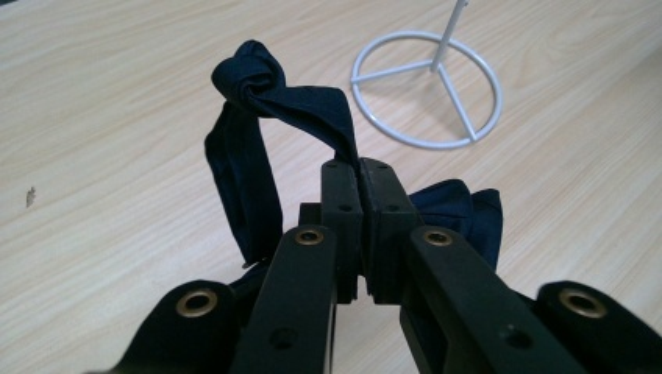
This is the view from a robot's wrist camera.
Which object lies further away from the lens, the dark blue cloth seen at (x=269, y=100) or the spot at pixel (x=17, y=56)? Answer 'NOT_FOUND' if you can't see it. The spot at pixel (x=17, y=56).
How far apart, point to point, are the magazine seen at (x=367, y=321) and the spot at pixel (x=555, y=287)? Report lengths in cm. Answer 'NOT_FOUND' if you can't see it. NOT_FOUND
Which of these is closer to the viewer: the spot at pixel (x=562, y=223) or the spot at pixel (x=592, y=343)? The spot at pixel (x=592, y=343).
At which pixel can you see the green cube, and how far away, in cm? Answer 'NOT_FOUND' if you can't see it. NOT_FOUND
